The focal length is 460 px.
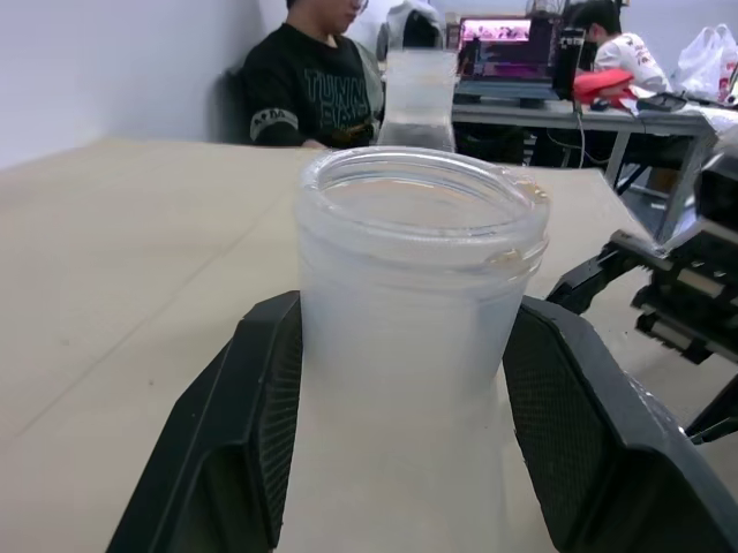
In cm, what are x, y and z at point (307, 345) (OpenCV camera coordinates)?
(-1.2, 1.3, 9.2)

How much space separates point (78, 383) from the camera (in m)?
0.27

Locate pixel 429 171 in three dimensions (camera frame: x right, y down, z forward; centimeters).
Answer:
(1.4, -2.4, 10.4)

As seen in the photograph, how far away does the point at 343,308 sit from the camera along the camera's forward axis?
8.1 centimetres

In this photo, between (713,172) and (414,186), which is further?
(713,172)

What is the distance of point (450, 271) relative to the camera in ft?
0.23

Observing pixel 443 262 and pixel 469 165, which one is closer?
pixel 443 262

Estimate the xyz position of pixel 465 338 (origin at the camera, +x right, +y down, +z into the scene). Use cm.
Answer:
(1.7, 1.1, 8.1)

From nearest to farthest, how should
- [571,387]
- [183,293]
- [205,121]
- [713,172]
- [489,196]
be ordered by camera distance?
1. [571,387]
2. [489,196]
3. [713,172]
4. [183,293]
5. [205,121]

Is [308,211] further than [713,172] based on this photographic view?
No

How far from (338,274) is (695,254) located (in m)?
0.19

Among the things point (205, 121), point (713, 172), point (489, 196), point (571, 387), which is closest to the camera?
point (571, 387)

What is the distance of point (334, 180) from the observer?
9.7 cm

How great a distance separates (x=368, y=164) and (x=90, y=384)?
246mm

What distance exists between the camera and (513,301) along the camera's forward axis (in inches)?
3.15

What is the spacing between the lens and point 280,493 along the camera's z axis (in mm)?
70

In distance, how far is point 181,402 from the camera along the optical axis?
0.210 feet

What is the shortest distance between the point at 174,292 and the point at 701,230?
338 mm

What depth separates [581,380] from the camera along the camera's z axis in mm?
64

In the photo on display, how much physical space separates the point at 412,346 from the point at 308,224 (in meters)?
0.03

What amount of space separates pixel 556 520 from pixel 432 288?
4.1 centimetres

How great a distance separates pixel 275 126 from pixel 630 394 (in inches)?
38.99

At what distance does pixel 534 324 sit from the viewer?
0.08m
